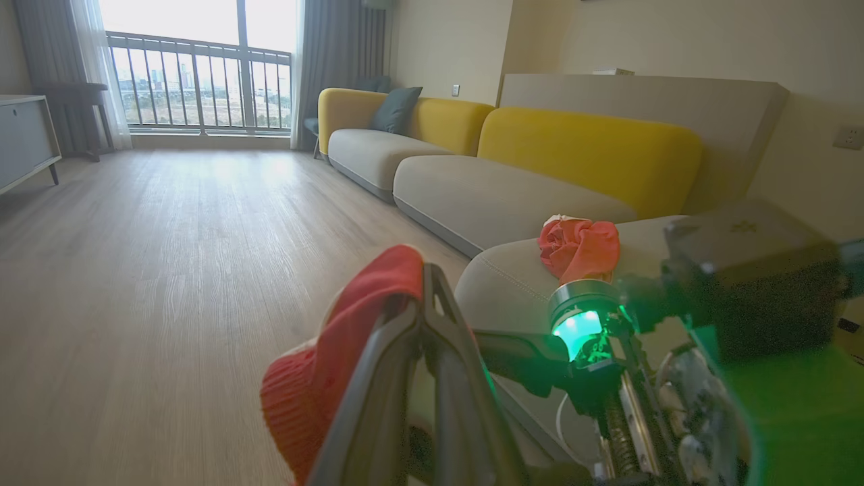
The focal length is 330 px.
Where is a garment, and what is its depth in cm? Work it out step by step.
Position in the image: (580, 245)
Edge pixels: (539, 246), (618, 258)
Span in the image = √((618 − 539)² + (258 − 246)²) = 80 px
Physical span ≈ 14.4 cm
Distance from the camera = focal length × physical span ÷ span in the image = 330 × 14.4 ÷ 80 = 59.4 cm
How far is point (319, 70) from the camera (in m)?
3.44
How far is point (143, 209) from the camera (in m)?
1.65
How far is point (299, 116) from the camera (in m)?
3.47
